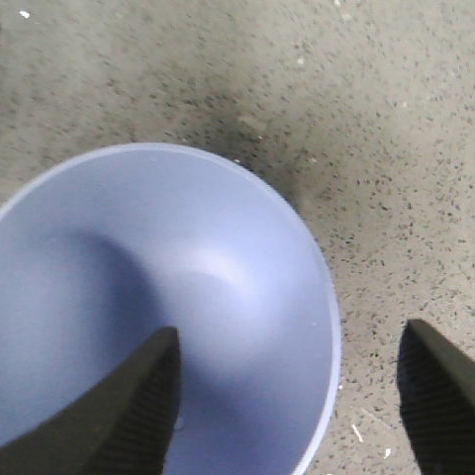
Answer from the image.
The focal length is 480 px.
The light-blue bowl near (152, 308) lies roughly 14.5 centimetres from the fingertips.
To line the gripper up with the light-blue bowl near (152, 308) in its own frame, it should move 6.9 centimetres left and 5.2 centimetres down.
